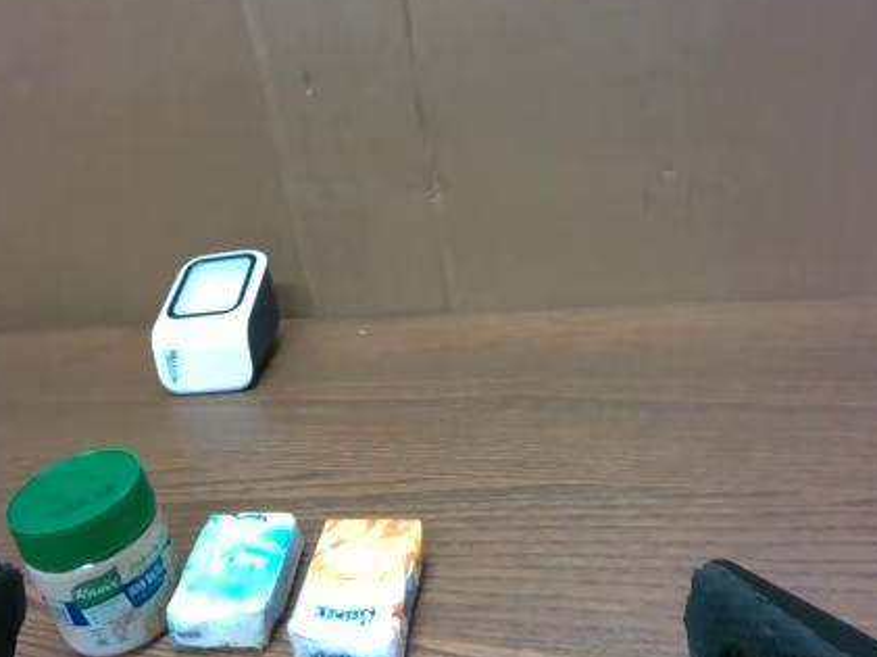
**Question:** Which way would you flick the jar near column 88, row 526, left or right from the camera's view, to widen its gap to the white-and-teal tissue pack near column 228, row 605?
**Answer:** left

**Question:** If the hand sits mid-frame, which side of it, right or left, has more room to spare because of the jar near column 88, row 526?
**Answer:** right

